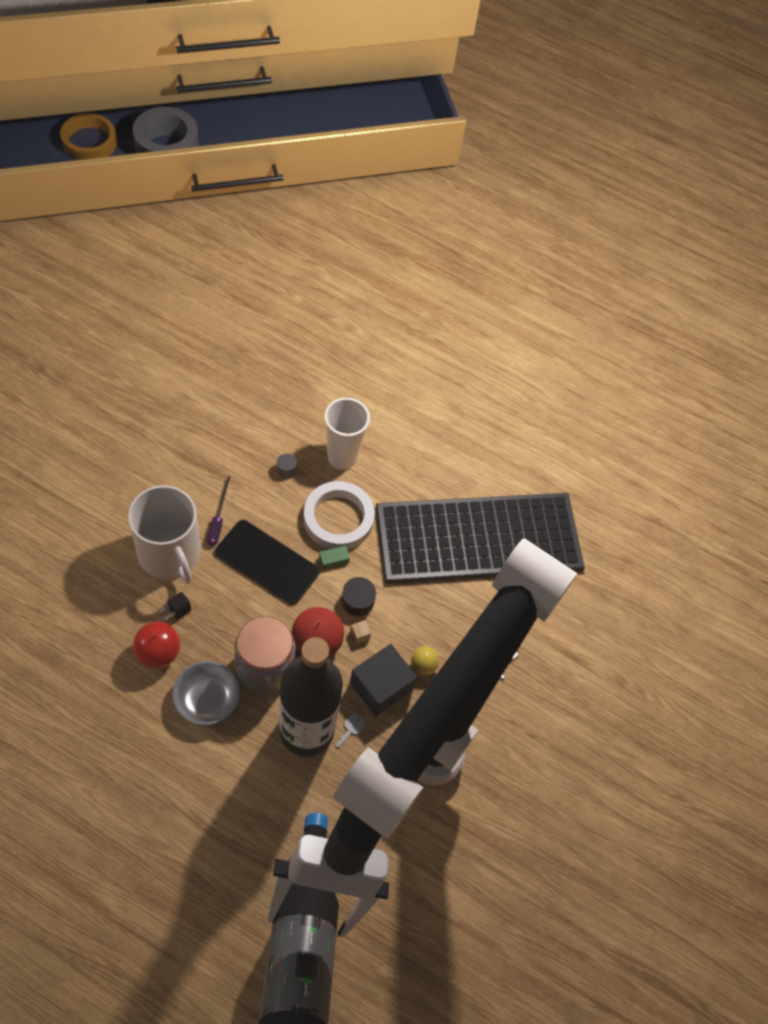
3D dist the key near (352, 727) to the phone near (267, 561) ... 0.27 m.
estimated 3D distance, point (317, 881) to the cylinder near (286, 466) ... 0.67 m.
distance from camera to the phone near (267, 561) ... 1.59 m.
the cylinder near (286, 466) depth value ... 1.64 m.
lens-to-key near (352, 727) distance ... 1.49 m.
